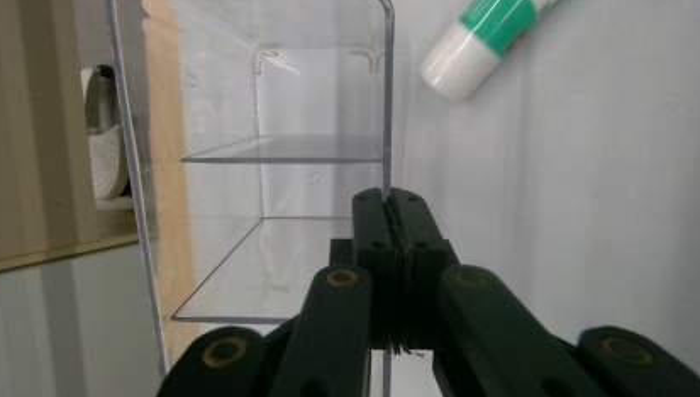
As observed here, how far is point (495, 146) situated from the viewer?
17.1cm

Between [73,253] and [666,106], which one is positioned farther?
[73,253]

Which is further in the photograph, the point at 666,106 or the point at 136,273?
the point at 136,273

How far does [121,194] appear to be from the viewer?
1707mm

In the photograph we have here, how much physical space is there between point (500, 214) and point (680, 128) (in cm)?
7.2

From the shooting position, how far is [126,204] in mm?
1741

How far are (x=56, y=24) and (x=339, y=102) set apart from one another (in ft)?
4.39

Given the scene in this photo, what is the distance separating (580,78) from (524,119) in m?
0.03

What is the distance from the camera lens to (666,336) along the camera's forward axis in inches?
5.64

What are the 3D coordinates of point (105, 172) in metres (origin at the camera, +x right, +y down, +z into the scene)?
(-1.050, -0.113, 1.566)

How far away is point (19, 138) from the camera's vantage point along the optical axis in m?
1.02

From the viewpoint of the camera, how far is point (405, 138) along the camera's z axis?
0.646ft

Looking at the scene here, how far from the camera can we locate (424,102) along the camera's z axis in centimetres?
18.8

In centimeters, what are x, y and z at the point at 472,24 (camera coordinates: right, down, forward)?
(4.9, -7.0, 14.8)

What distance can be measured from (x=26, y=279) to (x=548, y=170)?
134.6cm

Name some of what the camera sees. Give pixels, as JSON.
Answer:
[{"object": "clear plastic organizer", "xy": [268, 148]}]

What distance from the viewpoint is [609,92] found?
5.67 inches

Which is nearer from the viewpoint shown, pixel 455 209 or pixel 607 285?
pixel 607 285
